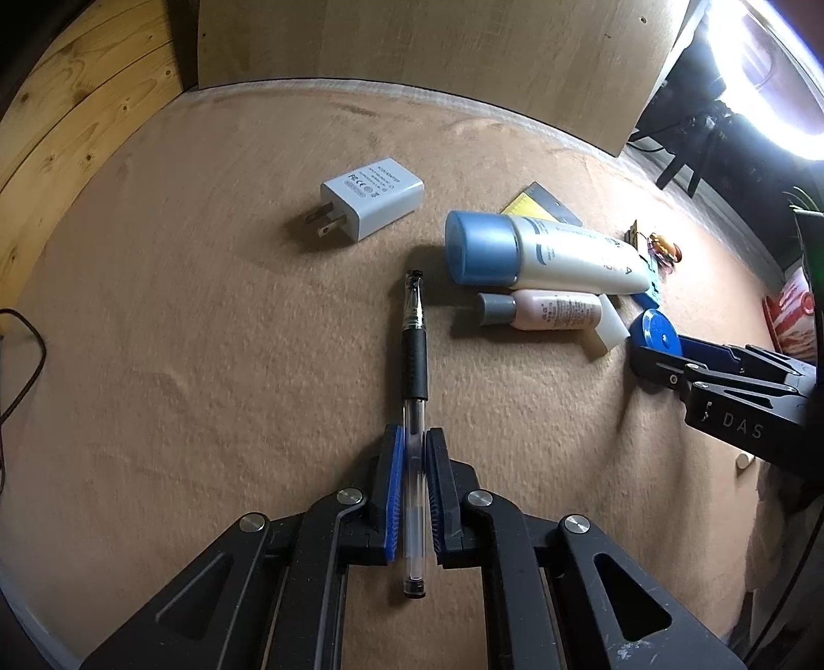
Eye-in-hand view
Work out how far the pink bottle seen at (x=528, y=310) is from the pen seen at (x=413, y=338). Measure in cm. Round it. Spell it out. six centimetres
How wide does the pink bottle seen at (x=528, y=310) measure? Measure in cm. Round it. Spell it out. two centimetres
